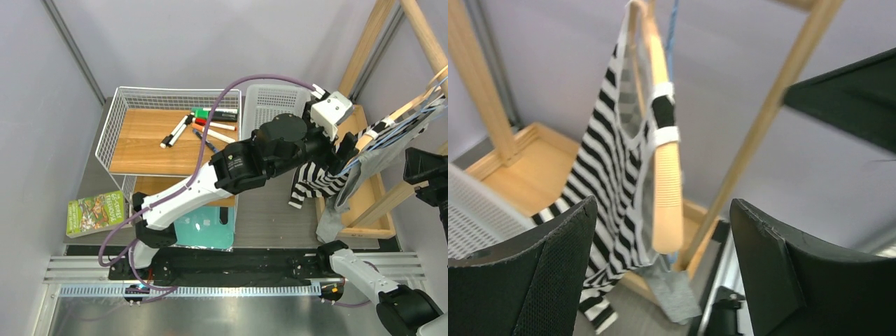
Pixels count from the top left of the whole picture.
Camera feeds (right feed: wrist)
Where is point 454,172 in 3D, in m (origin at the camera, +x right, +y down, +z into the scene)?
(-0.459, 0.006, 0.572)

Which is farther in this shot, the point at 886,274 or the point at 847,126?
the point at 847,126

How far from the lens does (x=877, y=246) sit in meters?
0.606

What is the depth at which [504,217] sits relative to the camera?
54.6 centimetres

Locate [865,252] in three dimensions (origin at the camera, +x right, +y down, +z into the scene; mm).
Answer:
(450, 193, 634)

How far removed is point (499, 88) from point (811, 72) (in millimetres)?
791

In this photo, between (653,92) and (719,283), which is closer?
(653,92)

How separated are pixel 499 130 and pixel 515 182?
0.133 meters

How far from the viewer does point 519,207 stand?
0.647m

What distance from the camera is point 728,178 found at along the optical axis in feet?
1.224

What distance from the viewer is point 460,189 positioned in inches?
23.20

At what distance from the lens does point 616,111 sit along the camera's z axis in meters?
0.423

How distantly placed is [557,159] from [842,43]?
687 millimetres

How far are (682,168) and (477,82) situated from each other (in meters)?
0.477

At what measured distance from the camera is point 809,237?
0.092 metres

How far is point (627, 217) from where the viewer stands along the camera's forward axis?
32.7cm

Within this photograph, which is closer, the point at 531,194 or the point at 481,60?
the point at 481,60
